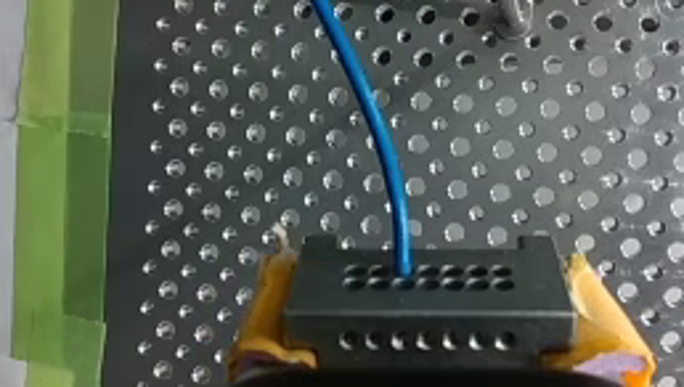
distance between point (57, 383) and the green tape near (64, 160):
11 cm
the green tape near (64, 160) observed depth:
42 cm
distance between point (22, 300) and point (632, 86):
32 cm
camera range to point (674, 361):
35 cm
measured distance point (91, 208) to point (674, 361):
29 cm
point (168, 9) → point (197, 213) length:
10 cm
